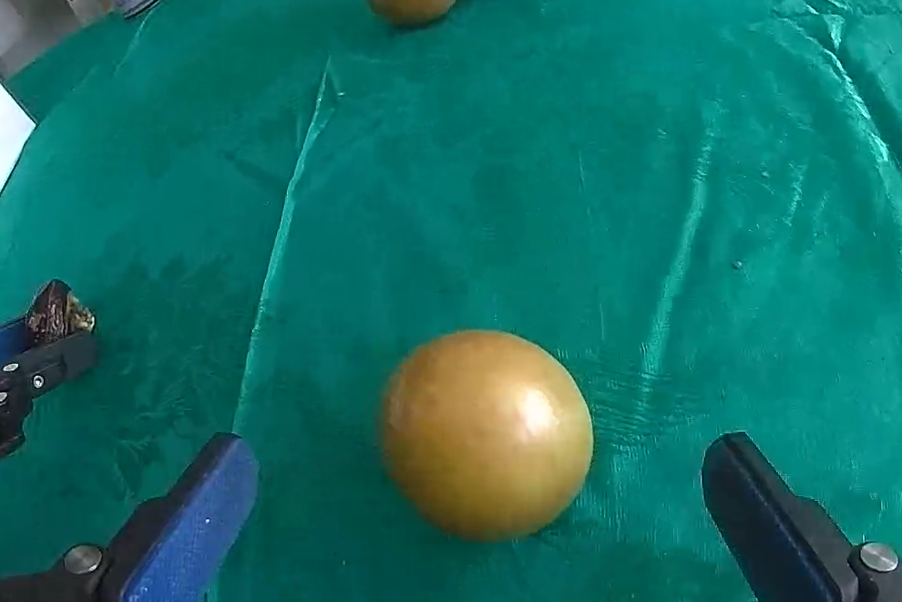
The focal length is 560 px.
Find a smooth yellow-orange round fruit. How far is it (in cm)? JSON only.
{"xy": [486, 420], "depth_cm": 10.4}
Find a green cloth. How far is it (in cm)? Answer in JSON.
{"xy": [804, 173], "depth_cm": 16.2}
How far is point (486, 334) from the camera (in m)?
0.118
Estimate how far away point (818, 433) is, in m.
0.122
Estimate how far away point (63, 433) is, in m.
0.182
